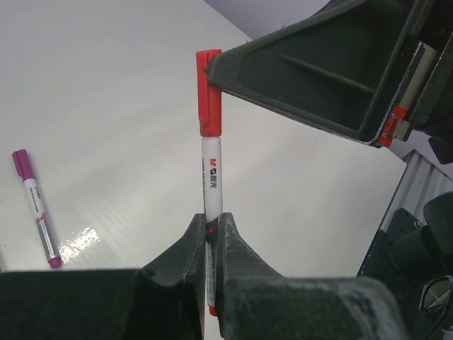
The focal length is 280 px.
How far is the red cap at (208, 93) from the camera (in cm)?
13.4
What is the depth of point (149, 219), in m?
0.31
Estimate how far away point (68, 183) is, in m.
0.31
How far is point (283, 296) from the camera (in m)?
0.03
